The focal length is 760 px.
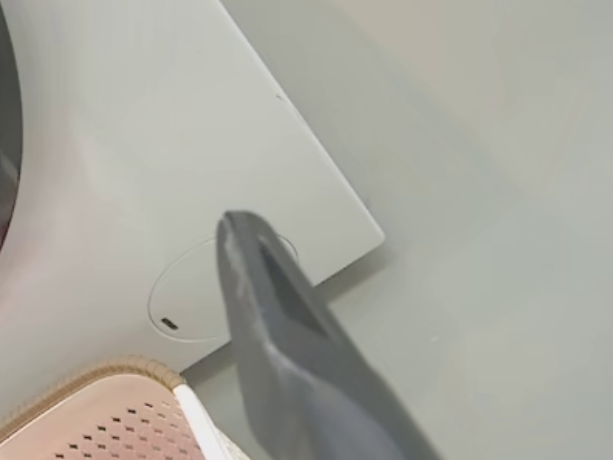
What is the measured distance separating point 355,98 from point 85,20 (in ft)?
1.286

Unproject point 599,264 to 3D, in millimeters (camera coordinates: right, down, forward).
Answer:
(185, 22, 570)

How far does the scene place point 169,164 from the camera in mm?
476

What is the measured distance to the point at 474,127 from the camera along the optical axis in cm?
67.7

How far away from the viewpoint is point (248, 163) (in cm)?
50.6

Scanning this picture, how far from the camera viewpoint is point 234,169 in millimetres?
504

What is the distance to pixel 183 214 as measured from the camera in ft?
1.667

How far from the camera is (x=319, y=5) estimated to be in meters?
0.854

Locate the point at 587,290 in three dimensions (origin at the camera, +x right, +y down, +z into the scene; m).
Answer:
(0.176, 0.039, 0.563)

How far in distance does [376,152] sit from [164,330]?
0.833 ft

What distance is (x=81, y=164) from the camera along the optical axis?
44.4cm

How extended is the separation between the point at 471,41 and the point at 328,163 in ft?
0.846

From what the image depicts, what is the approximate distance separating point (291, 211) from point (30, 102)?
0.212 m

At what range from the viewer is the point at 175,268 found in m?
0.533

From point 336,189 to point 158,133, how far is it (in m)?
0.151

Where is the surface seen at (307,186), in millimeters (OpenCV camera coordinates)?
(-1, -30, 545)

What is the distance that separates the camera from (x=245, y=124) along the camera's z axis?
1.599 feet
